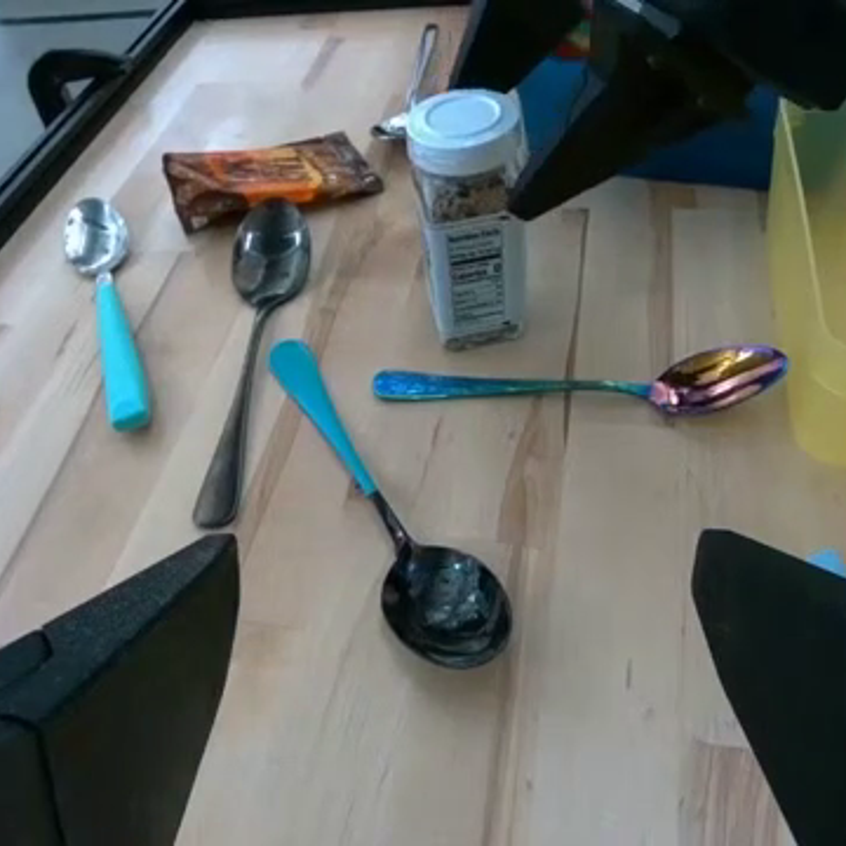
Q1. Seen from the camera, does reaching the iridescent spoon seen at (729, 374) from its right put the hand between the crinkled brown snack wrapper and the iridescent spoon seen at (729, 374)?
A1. no

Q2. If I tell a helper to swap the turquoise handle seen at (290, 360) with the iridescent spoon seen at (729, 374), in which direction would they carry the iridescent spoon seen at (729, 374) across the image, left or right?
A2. left

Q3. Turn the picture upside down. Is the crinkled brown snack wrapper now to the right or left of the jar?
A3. right

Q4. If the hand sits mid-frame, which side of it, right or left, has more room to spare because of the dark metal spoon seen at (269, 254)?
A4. right

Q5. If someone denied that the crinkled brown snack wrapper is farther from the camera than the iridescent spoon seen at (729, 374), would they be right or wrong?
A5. wrong

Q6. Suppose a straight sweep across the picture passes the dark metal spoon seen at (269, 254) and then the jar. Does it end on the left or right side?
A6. right

